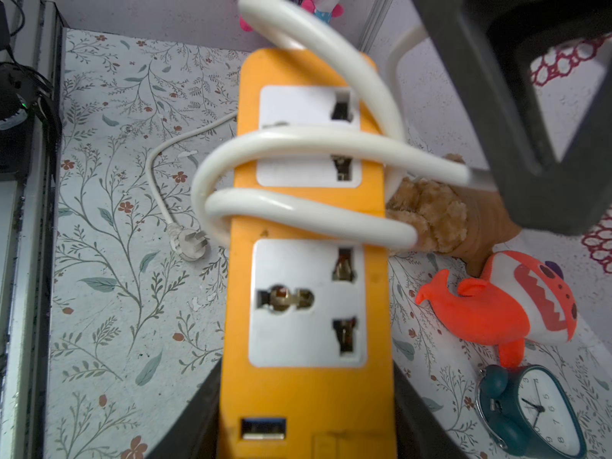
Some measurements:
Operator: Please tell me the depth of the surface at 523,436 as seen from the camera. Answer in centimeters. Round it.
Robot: It's about 29 cm away.
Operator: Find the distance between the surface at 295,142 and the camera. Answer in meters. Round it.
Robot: Its depth is about 0.07 m.
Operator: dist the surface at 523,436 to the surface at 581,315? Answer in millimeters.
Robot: The distance is about 344 mm.
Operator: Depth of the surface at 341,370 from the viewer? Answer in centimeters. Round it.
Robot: Looks like 7 cm.
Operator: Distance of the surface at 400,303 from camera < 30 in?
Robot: Yes.
